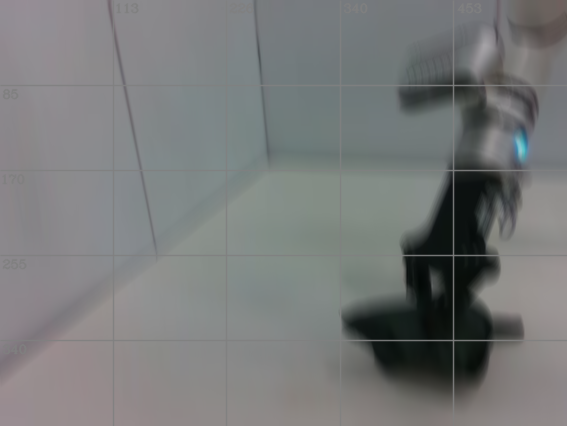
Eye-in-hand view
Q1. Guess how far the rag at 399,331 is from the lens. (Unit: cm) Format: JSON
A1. {"answer_cm": 44.2}

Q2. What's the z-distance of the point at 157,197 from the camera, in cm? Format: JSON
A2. {"answer_cm": 71.2}

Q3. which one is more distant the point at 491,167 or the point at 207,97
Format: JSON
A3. {"answer": "point at 207,97"}

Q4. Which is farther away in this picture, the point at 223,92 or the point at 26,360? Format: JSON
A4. {"answer": "point at 223,92"}

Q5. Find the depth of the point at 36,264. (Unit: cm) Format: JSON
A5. {"answer_cm": 54.0}

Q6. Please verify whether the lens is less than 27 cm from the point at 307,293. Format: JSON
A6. {"answer": false}

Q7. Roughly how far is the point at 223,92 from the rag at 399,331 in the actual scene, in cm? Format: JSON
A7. {"answer_cm": 52.4}

